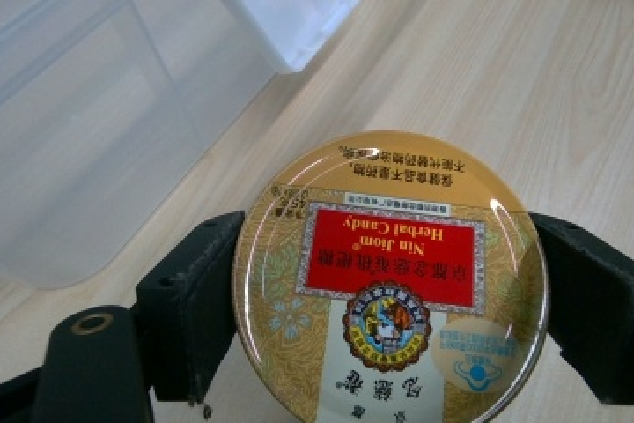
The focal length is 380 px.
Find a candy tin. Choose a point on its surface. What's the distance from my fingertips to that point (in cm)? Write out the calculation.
Where the fingertips would meet: at (383, 237), depth ≈ 11.4 cm
Candy tin: at (390, 275), depth ≈ 7.6 cm
Ahead = object depth - fingertip depth = 7.6 - 11.4 = -3.8 cm
Right of the fingertips ≈ -0.2 cm
Down from the fingertips ≈ 0.5 cm
Straight-line distance = sqrt(ahead^2 + right^2 + down^2) = sqrt((-3.8)^2 + (-0.2)^2 + 0.5^2) = 3.8 cm
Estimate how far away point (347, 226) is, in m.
0.079
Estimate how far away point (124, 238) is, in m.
0.174
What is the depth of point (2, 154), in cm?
18.8
